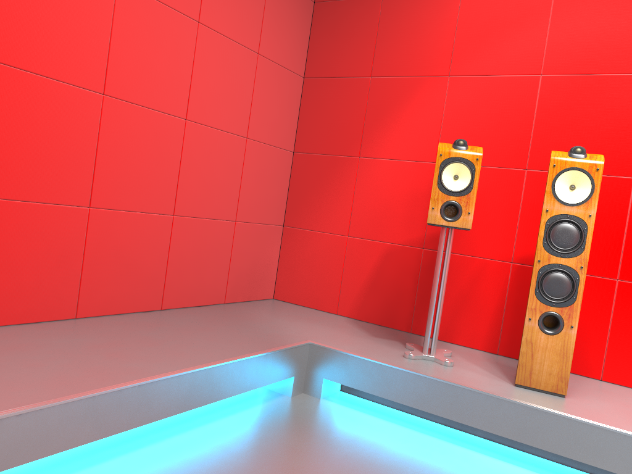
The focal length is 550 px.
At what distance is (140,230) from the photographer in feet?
8.78

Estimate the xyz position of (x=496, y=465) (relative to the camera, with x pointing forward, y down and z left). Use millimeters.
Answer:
(2112, 883, -697)

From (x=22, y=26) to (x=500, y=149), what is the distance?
2.32m

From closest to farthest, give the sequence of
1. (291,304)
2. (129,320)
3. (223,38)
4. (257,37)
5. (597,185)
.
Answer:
(597,185), (129,320), (223,38), (257,37), (291,304)

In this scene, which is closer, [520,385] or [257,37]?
[520,385]

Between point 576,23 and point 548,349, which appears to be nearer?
point 548,349

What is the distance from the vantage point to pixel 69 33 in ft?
7.30

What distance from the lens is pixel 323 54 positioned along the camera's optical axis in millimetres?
3582

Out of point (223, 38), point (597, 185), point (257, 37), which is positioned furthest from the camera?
point (257, 37)

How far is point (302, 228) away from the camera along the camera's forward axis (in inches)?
142

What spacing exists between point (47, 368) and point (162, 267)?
1099 mm

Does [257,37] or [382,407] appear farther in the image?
[257,37]

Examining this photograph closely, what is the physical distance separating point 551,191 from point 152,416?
70.5 inches

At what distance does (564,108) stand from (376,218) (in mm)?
1182

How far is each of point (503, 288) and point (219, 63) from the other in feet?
6.42

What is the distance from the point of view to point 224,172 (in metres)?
3.13

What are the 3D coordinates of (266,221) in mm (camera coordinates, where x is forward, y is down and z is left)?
(3533, -98, 317)

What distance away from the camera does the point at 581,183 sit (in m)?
2.28

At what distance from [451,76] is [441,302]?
1346 millimetres

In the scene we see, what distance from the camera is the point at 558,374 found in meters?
2.28

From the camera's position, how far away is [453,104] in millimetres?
3113

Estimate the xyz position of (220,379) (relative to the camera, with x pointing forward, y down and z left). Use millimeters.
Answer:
(2089, 543, 366)

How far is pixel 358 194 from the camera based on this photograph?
341 cm
